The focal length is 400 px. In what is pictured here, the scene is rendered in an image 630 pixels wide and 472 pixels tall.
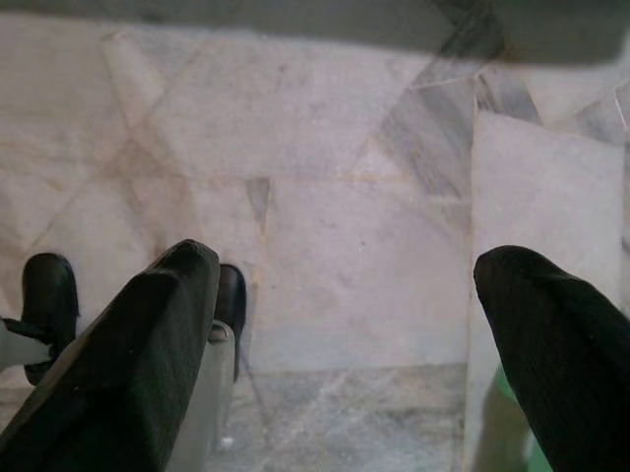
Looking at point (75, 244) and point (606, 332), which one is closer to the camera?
point (606, 332)

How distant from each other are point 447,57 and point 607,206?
15.97 inches

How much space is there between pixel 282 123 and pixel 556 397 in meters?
0.61

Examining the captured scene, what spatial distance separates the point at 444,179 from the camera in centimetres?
67.8

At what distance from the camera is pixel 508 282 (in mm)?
86

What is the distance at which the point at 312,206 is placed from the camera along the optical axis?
0.65m

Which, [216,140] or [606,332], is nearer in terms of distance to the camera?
[606,332]

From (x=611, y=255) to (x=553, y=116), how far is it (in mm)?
279

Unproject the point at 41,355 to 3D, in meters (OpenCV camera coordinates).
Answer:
(-0.365, 0.162, 0.527)

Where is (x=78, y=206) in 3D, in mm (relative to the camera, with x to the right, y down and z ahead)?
(-364, -41, 604)

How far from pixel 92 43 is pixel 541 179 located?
779mm

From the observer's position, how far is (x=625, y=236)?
0.74 metres

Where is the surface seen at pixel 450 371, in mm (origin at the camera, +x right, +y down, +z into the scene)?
(232, 237, 686)

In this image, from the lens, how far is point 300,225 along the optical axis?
64.6 cm

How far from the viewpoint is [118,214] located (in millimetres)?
611

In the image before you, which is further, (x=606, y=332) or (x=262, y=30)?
(x=262, y=30)

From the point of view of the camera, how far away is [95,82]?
23.81 inches

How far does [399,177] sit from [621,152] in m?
0.44

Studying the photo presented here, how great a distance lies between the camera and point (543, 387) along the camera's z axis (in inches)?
2.91

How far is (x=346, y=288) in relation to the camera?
658mm

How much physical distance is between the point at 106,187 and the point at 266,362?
1.217 ft
